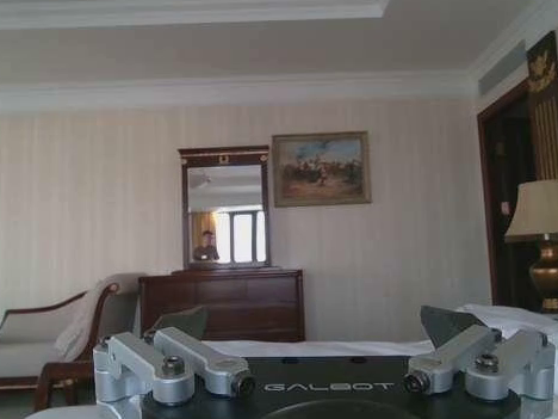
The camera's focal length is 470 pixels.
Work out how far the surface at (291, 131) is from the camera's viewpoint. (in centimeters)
392.7 centimeters

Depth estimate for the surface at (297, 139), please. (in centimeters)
391.3 centimeters

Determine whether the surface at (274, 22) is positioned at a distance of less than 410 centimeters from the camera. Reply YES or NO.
YES

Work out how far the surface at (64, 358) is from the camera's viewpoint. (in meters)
3.050 meters

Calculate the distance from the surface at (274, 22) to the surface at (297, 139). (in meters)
1.094 meters

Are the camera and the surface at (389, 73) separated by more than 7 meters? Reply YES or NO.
NO

